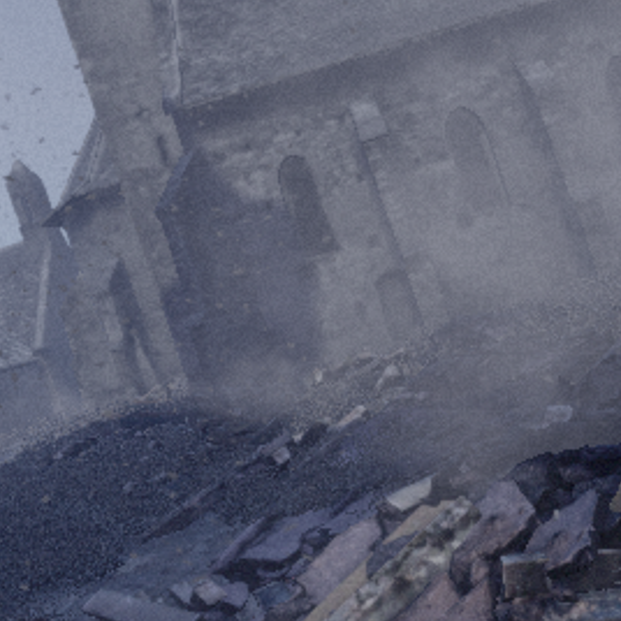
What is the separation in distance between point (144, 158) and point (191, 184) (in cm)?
373

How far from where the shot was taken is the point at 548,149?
1742 cm

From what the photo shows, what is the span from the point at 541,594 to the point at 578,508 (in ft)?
1.66

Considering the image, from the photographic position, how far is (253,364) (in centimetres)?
1860

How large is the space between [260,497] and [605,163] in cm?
1391

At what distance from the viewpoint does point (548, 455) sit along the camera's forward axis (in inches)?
172

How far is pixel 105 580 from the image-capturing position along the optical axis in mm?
7911

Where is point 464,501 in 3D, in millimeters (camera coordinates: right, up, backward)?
(942, -1145, -4380)

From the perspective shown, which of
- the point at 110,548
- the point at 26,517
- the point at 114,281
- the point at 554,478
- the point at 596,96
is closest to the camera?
the point at 554,478

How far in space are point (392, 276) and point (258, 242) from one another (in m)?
3.43

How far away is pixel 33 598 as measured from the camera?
8242 mm

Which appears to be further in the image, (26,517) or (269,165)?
(269,165)

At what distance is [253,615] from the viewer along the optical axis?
5438mm

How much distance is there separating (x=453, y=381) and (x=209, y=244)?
10741mm

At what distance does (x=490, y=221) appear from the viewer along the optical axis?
59.8ft

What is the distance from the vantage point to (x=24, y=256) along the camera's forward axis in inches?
1654

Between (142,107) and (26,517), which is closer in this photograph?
(26,517)

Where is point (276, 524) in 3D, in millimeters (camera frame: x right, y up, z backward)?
(-240, -1894, -6805)

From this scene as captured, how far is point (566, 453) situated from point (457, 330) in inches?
363

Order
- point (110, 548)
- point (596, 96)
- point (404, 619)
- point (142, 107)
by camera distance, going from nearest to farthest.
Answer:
point (404, 619)
point (110, 548)
point (596, 96)
point (142, 107)

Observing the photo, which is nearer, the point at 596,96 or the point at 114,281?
the point at 596,96

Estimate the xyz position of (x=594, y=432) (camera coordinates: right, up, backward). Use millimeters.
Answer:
(1856, -795, -4593)

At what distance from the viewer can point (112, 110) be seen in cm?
2158
